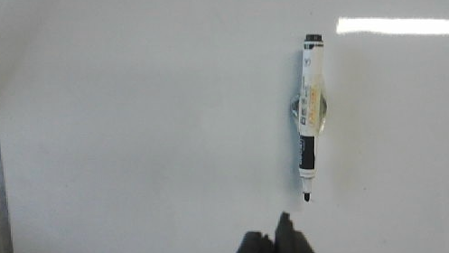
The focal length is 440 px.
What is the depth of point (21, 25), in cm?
37.6
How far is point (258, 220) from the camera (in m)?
0.40
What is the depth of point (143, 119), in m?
0.39
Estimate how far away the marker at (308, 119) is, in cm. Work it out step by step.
Physical size ≈ 14.0 cm
Edge pixels: (305, 201), (313, 34)
Size in the image = sqrt((313 - 305)^2 + (201 - 34)^2) = 167 px
Depth = focal length * physical size / size in the image = 440 * 14.0 / 167 = 36.9 cm
